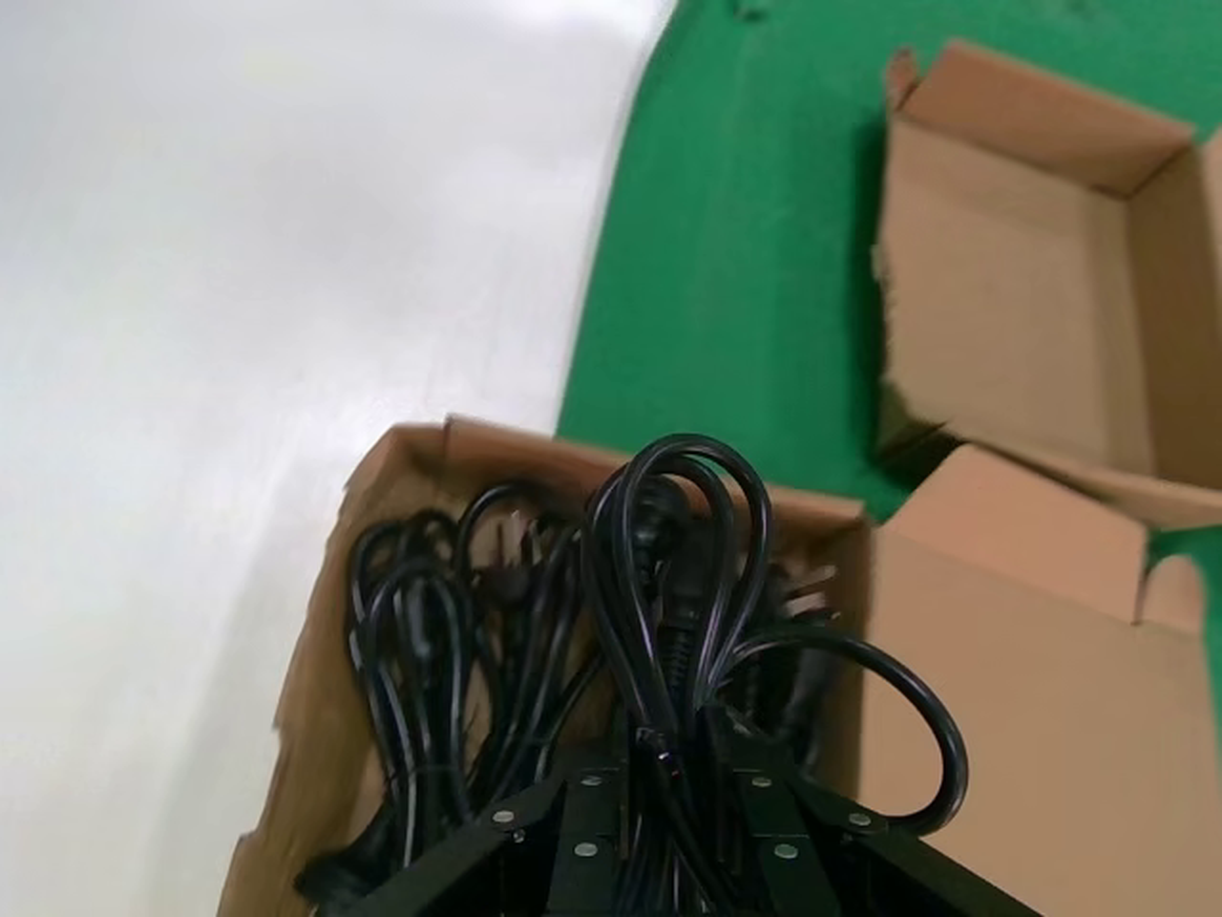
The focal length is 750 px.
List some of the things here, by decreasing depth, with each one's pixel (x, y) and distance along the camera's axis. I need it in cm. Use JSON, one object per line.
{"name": "brown cardboard box", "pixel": [1047, 253], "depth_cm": 46.5}
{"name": "brown cardboard box", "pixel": [1077, 694], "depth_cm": 34.4}
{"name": "brown cardboard box", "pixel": [325, 782], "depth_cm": 27.4}

